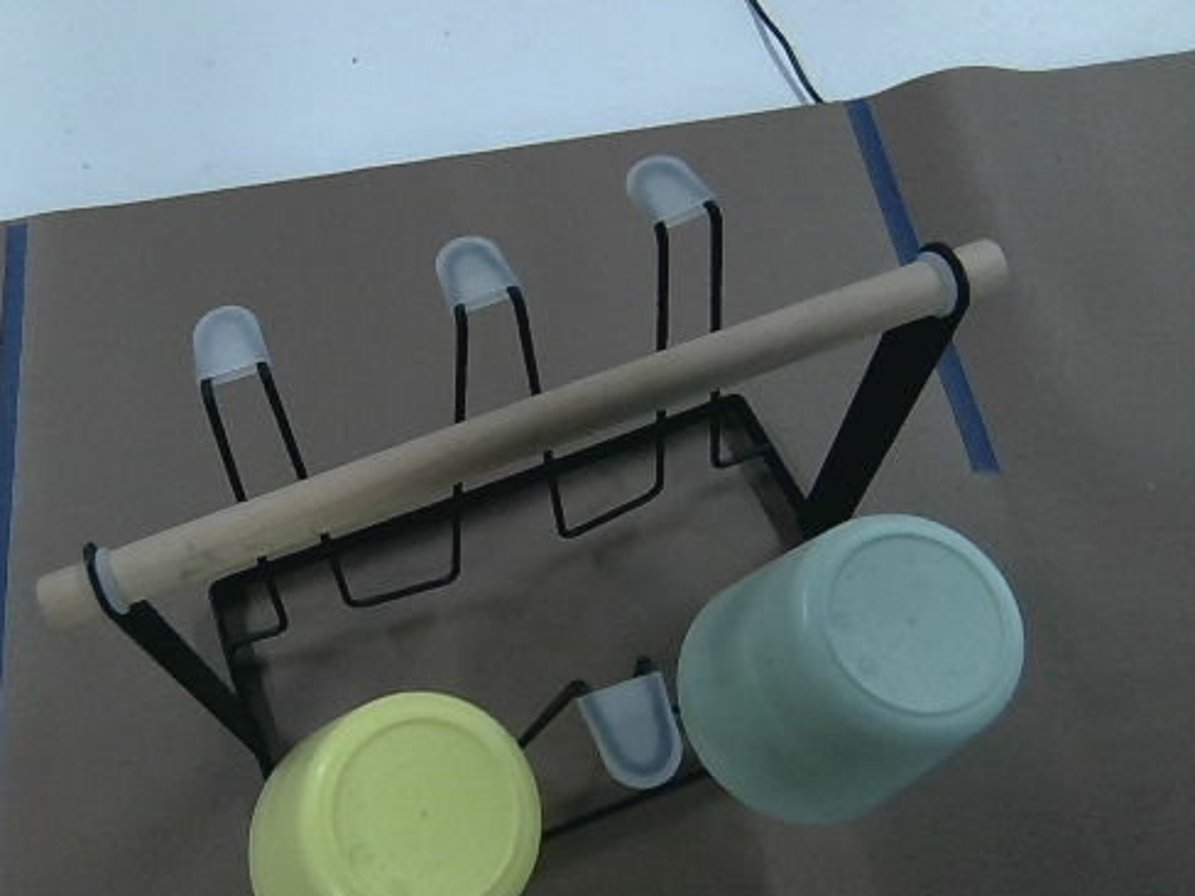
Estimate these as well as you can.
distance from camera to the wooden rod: 278 mm
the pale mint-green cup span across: 63 mm
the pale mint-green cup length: 97 mm
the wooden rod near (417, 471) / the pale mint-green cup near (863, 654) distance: 116 mm
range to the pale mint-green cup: 275 mm
